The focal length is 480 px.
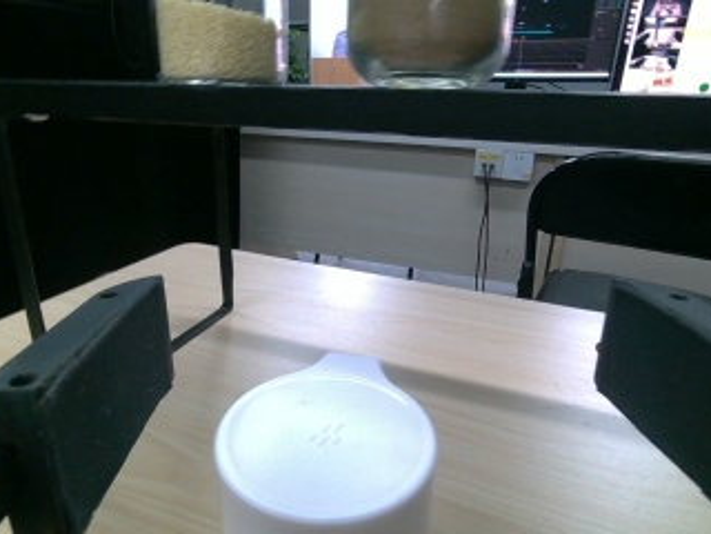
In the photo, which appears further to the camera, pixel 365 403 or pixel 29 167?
pixel 29 167

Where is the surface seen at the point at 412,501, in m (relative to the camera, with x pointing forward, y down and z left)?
(0.113, 0.055, -0.013)

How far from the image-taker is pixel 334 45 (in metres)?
4.385

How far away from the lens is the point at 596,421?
0.342m

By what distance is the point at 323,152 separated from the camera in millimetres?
1644

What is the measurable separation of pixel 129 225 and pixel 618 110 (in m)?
1.612

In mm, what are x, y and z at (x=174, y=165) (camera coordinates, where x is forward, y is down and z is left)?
(1442, -307, 550)

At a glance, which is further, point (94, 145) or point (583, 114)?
point (94, 145)

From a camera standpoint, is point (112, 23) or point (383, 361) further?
point (112, 23)

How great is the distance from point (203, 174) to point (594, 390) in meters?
1.310

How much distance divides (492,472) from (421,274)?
138.3cm

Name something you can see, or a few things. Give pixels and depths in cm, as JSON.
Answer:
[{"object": "white lid", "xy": [327, 448], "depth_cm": 12.5}]

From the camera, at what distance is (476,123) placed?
16.1 centimetres

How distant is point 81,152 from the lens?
1.345 metres

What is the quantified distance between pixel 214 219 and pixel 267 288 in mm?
1042

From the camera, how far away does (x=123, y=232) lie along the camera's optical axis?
1519mm

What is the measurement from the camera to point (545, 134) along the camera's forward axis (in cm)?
15.5

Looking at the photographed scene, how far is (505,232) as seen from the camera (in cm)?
152.0
